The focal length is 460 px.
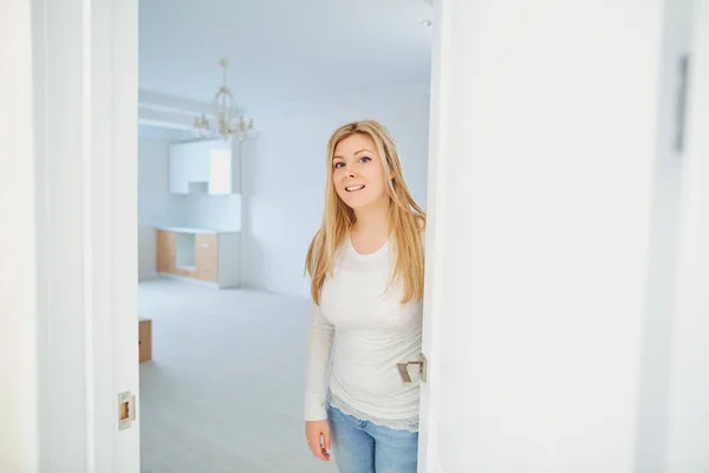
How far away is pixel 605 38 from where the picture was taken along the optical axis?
0.52 metres

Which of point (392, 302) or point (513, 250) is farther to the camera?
point (392, 302)

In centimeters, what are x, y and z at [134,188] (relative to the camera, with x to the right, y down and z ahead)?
(-41, -9, 86)

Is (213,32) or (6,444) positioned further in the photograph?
(213,32)

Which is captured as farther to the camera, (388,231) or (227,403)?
(227,403)

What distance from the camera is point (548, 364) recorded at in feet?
1.95

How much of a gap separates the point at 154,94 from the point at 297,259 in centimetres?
290

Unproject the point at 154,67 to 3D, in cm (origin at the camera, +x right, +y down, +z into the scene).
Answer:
(-213, -179, 486)

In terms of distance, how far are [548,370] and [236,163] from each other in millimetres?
7000

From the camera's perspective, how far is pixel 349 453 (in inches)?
49.9

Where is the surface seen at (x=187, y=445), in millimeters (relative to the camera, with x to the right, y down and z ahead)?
(-896, 1117, 2449)

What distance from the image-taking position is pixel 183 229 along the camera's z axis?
751 centimetres

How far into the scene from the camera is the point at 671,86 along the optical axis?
0.44 meters

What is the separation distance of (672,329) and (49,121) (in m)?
0.91

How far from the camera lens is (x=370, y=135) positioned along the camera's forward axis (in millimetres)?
1201

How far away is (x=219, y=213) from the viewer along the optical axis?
7961 millimetres

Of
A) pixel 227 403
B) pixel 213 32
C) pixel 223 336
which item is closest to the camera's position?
pixel 227 403

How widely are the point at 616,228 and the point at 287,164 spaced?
6.30 meters

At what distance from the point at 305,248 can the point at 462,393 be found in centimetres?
572

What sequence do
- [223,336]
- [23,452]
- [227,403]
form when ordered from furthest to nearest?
[223,336], [227,403], [23,452]

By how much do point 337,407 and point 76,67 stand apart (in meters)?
1.02

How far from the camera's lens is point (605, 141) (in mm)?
515

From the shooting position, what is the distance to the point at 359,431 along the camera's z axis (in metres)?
1.24
